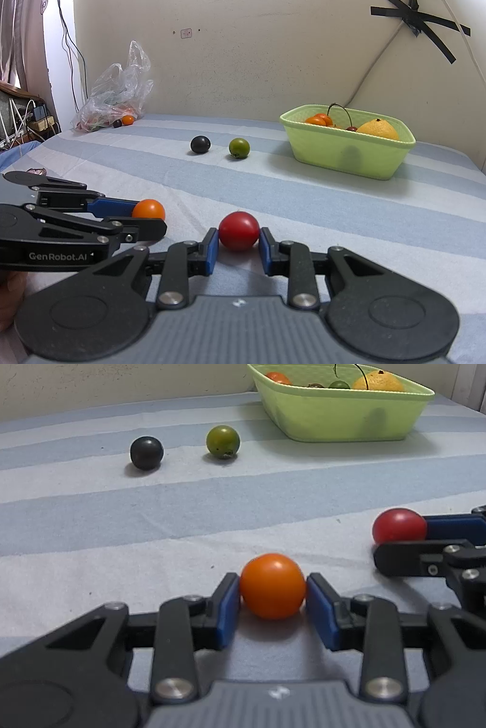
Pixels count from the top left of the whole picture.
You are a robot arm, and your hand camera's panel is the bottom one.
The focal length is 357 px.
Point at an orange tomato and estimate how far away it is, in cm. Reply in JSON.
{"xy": [273, 586], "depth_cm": 13.7}
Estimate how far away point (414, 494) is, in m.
0.252
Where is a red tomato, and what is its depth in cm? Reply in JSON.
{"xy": [398, 525], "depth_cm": 18.2}
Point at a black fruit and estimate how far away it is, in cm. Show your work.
Location: (146, 453)
Edges: (146, 436), (146, 472)
Apparent span = 472 - 436 = 36 px
True span ~ 2.7 cm
Depth = focal length * true span / apparent span = 357 * 2.7 / 36 = 26.8 cm
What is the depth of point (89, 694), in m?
0.053
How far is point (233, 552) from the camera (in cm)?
18.7
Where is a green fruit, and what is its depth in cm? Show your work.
Location: (223, 443)
Edges: (205, 442), (240, 442)
Apparent span = 240 - 205 = 35 px
True span ~ 2.7 cm
Depth = focal length * true span / apparent span = 357 * 2.7 / 35 = 27.5 cm
